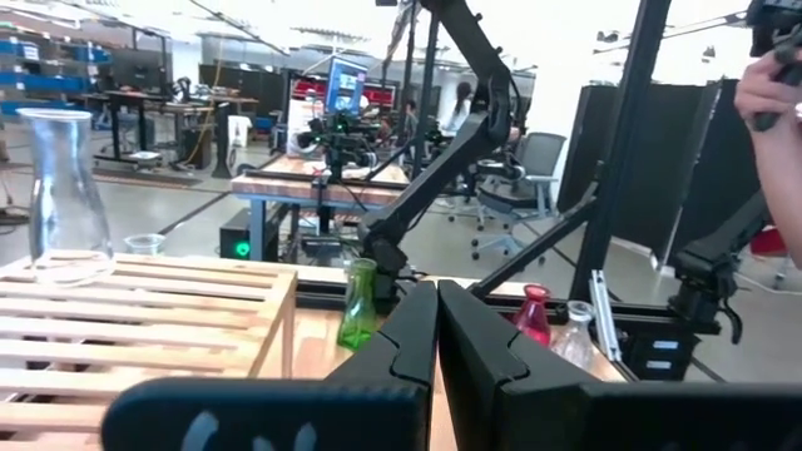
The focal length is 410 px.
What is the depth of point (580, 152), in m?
3.915
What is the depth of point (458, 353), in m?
0.080
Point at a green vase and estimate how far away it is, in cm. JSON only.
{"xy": [360, 321], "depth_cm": 60.1}
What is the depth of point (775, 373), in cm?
233.1
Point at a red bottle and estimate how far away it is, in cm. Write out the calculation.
Pixel: (530, 320)
Edges: (514, 315), (545, 315)
Size in pixels = 545 - 514 = 31 px
Physical size ~ 4.8 cm
Depth = focal length * physical size / size in pixels = 410 * 4.8 / 31 = 63.5 cm
